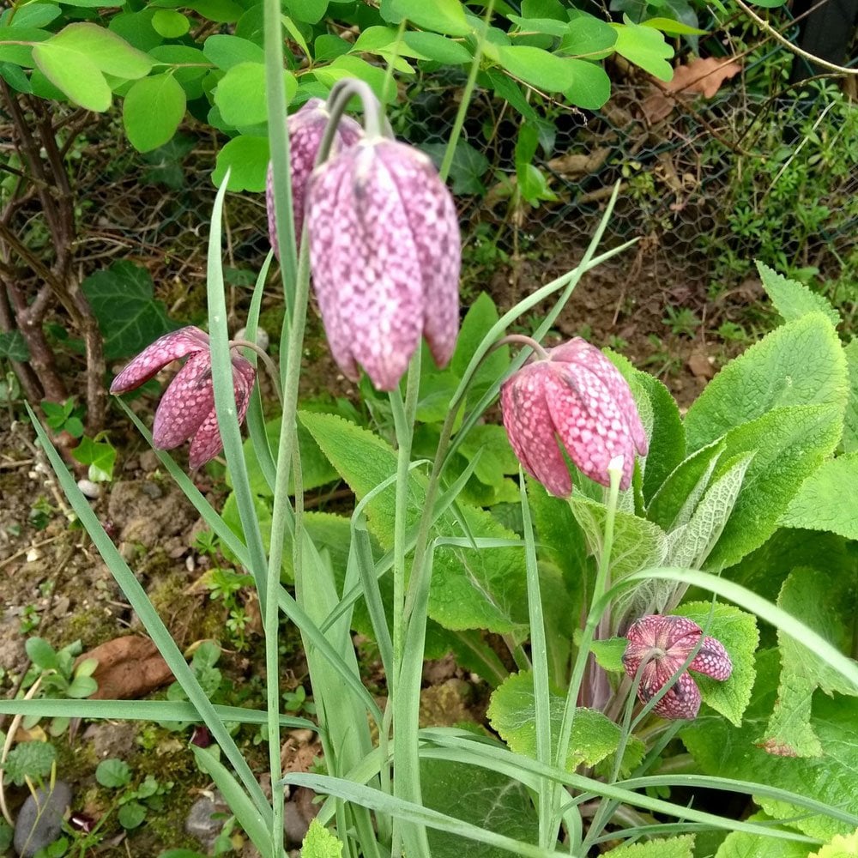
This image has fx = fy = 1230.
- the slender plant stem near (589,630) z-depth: 27 cm
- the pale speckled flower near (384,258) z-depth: 22 cm
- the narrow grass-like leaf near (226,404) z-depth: 28 cm
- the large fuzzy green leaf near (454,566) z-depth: 41 cm
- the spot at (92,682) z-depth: 46 cm
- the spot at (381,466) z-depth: 41 cm
